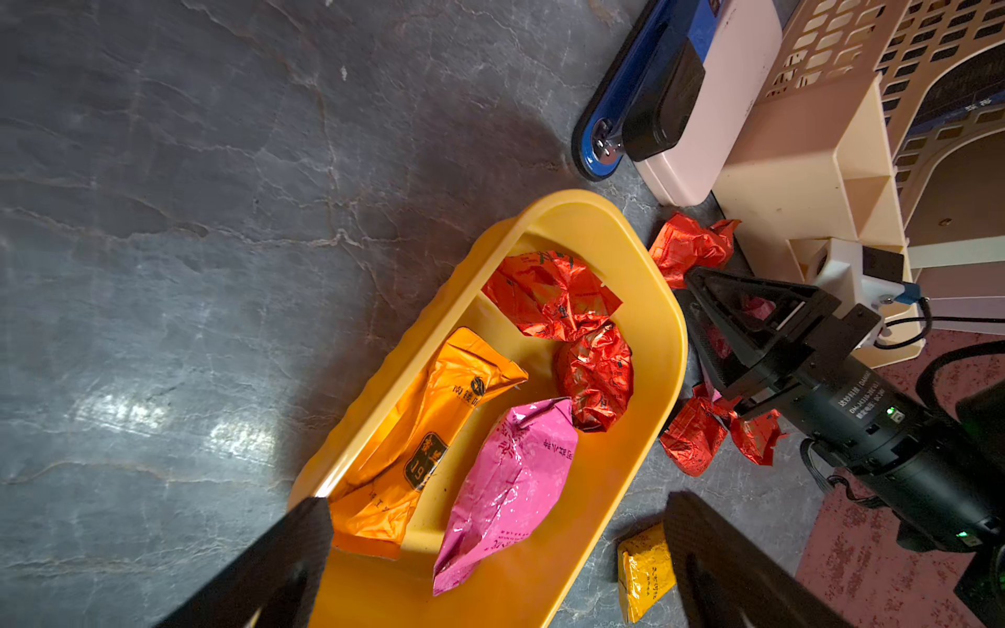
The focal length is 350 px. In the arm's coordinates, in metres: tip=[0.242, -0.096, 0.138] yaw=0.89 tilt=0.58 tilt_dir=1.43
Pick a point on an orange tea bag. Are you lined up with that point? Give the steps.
Orange tea bag: pixel (428, 430)
Going straight down, the gripper lands at: (403, 384)
Error right in the picture ≈ 0.012 m
Error up in the picture ≈ -0.026 m
Picture right, in the arm's axes = (cos(yaw), sin(yaw)) = (cos(0.89), sin(0.89)) = (0.629, 0.777)
Picture up, in the arm's axes = (-sin(yaw), cos(yaw)) = (-0.777, 0.629)
Move = error right × picture right + error up × picture up = 0.012 × (0.629, 0.777) + (-0.026) × (-0.777, 0.629) = (0.028, -0.007) m
Goal = tip + move = (0.242, -0.096) + (0.028, -0.007) = (0.270, -0.103) m
Distance to move = √(0.028² + (-0.007)²) = 0.029 m
Lined up (within 0.02 m)? 0.029 ≥ 0.02, so no
